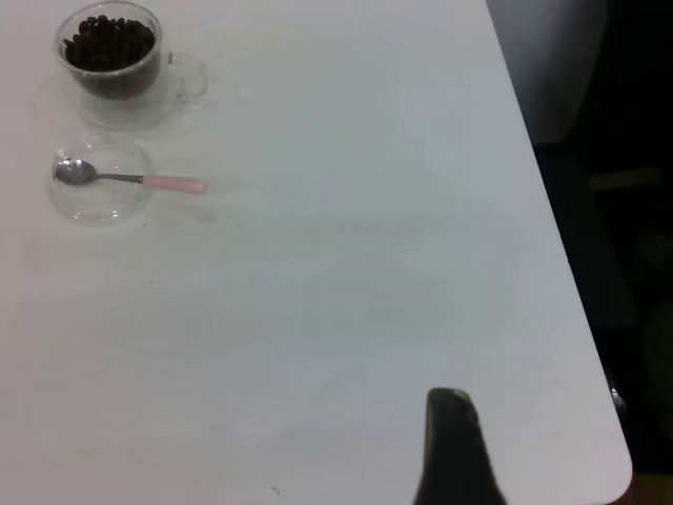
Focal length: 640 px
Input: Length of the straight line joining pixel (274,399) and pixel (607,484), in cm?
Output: about 23.8 centimeters
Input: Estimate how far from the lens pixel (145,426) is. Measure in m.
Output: about 0.453 meters
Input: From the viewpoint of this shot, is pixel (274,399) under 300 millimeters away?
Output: no
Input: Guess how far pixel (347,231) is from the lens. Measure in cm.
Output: about 53.6 centimeters
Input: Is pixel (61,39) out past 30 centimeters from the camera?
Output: yes
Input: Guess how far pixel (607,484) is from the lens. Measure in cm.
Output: about 44.4 centimeters
